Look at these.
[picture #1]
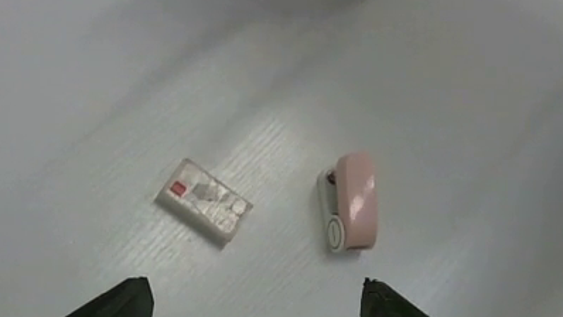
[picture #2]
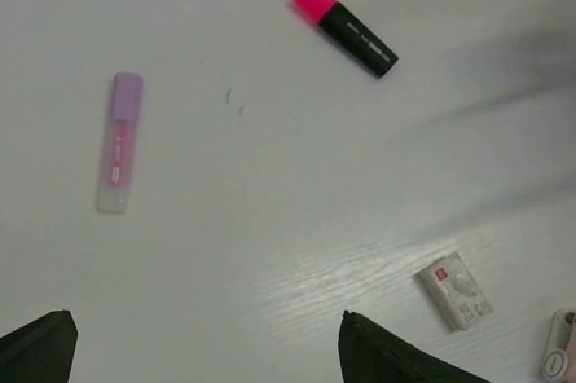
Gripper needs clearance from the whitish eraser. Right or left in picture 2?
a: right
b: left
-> b
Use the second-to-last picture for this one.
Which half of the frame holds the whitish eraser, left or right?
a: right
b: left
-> b
